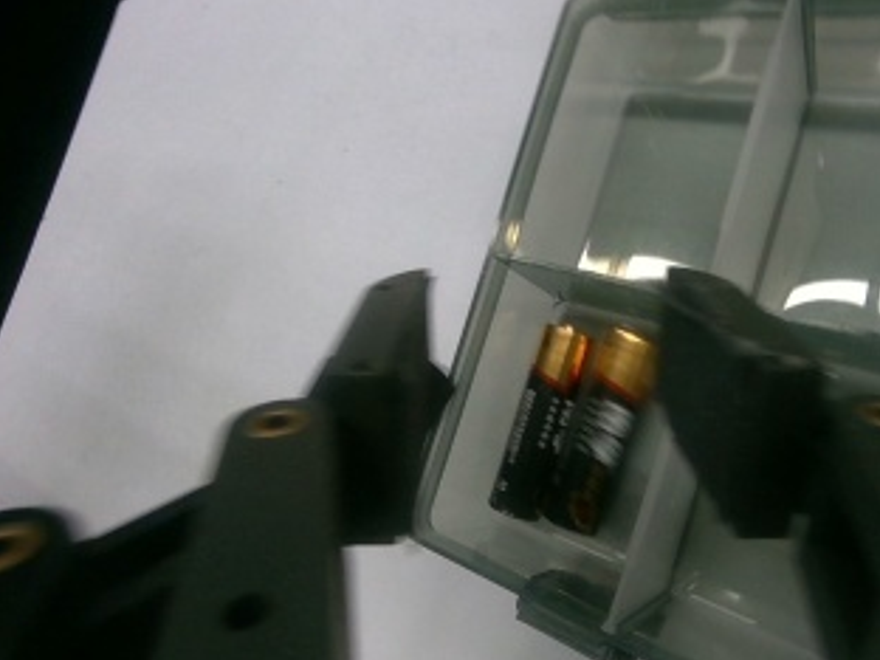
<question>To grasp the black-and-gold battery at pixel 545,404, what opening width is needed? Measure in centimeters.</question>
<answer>1.2 centimeters.</answer>
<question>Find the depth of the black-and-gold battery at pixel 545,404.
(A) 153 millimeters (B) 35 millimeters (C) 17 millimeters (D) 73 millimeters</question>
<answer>A</answer>
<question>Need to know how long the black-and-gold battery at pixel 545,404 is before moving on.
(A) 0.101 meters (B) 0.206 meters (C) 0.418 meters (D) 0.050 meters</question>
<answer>D</answer>
